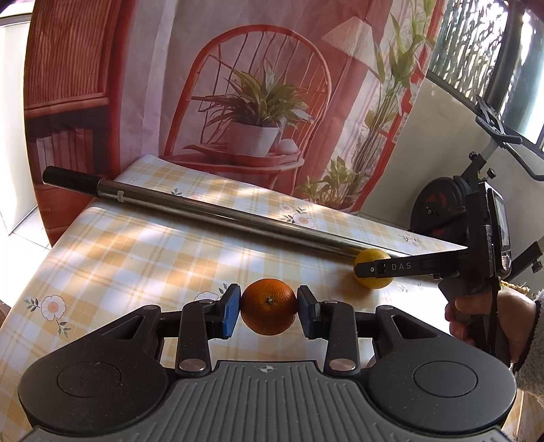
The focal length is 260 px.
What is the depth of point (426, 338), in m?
0.064
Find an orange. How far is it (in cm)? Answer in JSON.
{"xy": [269, 309], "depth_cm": 13.3}
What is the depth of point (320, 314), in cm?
10.9
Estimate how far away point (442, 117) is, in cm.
115.7
